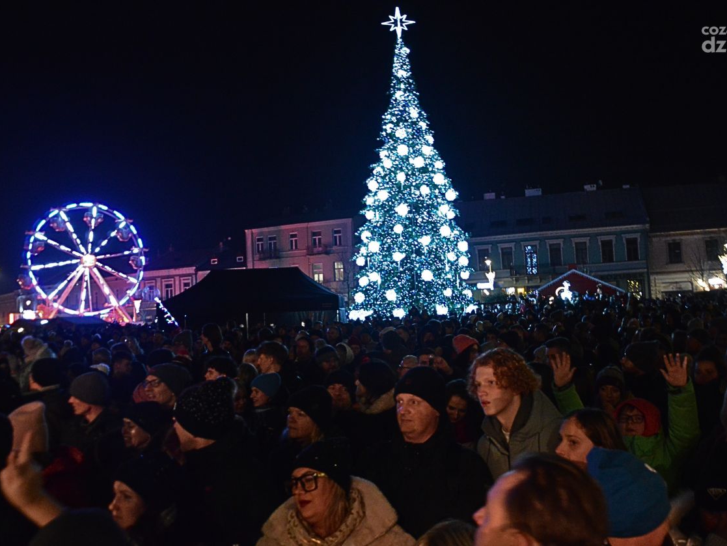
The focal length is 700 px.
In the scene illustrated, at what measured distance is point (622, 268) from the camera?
2025 inches

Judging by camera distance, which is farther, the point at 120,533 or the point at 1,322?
the point at 1,322

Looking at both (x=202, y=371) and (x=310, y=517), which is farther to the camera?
(x=202, y=371)

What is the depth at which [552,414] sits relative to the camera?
13.6 ft

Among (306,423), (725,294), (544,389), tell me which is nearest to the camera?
(306,423)

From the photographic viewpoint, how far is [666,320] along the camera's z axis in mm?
13860

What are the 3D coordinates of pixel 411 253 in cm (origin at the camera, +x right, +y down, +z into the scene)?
(190, -80, 2783)

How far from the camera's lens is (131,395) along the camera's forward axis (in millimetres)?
7374

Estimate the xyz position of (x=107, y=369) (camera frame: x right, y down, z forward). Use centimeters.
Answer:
(-309, 116, 846)

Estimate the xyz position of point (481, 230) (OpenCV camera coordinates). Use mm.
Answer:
(9329, -3306, 54619)

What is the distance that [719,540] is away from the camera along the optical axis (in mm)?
2891

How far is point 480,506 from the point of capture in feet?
12.2

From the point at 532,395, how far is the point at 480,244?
50.7m

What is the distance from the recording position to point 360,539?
328cm

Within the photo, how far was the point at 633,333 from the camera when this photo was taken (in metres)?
10.6

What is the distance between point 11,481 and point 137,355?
952 centimetres

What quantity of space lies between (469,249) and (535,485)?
173ft

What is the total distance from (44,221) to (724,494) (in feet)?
110

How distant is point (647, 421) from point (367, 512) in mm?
2150

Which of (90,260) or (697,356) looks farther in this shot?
(90,260)

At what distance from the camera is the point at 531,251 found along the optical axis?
53148 mm

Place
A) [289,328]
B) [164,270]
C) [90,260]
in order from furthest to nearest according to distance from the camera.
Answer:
[164,270]
[90,260]
[289,328]

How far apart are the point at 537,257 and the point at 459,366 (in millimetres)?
46720
